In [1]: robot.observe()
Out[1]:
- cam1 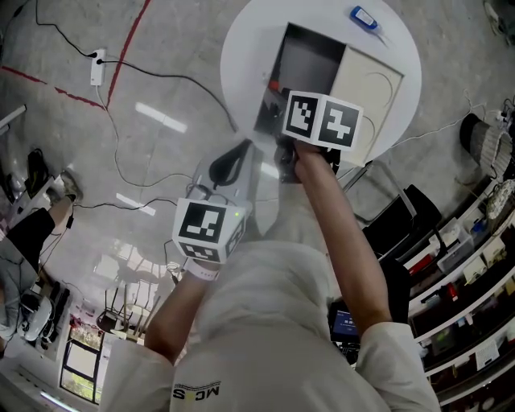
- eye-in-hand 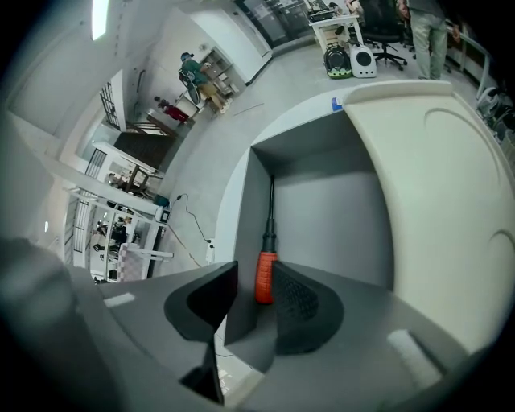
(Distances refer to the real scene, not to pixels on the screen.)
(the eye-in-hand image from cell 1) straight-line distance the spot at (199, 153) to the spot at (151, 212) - 160 cm
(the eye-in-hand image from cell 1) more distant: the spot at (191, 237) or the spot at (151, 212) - the spot at (151, 212)
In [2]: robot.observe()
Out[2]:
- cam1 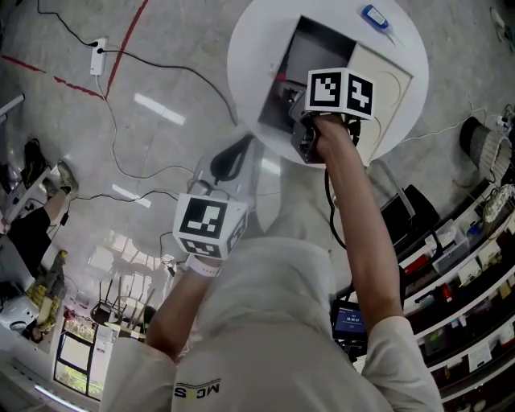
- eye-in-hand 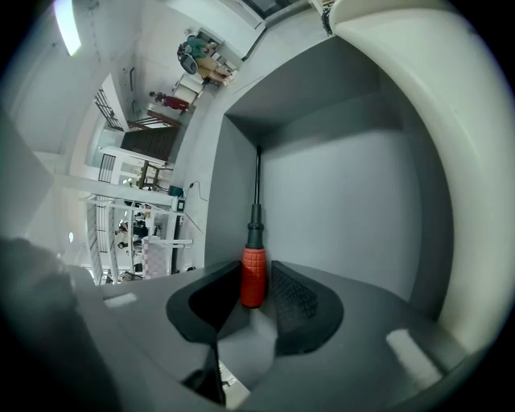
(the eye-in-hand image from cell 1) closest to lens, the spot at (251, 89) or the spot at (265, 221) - the spot at (265, 221)
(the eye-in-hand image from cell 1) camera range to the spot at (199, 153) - 216 cm
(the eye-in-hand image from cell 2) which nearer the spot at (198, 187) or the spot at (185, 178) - the spot at (198, 187)
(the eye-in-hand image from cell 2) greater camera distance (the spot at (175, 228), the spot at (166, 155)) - the spot at (166, 155)
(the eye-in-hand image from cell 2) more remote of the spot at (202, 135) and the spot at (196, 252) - the spot at (202, 135)
